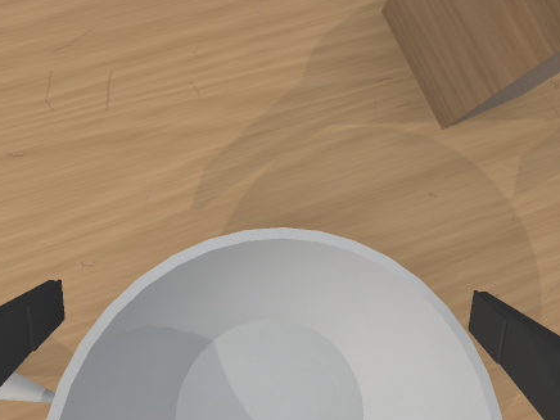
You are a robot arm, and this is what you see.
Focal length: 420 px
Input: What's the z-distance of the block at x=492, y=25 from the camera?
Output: roughly 12.3 centimetres
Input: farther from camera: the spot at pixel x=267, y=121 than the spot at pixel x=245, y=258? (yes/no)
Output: yes
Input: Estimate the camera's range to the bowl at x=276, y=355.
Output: roughly 14.5 centimetres
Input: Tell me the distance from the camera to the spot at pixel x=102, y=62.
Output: roughly 15.7 centimetres
